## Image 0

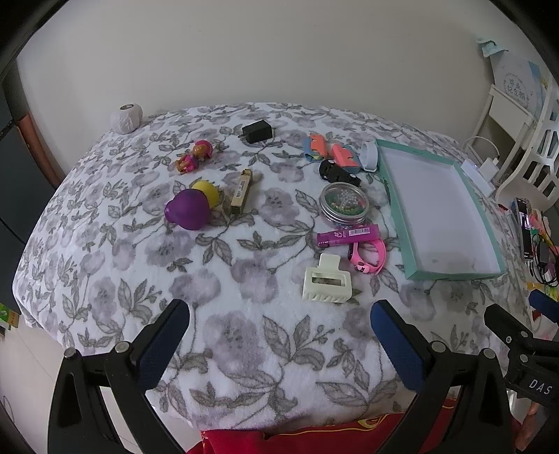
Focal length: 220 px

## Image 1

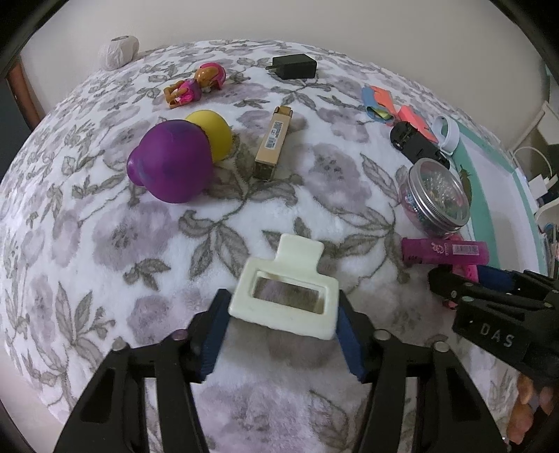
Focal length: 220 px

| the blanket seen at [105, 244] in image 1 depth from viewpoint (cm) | 12.6 |
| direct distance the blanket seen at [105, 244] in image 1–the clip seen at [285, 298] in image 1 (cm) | 14.1 |
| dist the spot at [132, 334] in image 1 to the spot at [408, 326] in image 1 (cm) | 18.7 |
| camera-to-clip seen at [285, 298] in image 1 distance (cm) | 12.6 |
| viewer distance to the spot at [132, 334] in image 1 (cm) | 10.5 |
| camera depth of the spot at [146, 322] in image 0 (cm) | 21.7 |
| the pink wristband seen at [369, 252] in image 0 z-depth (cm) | 27.0 |
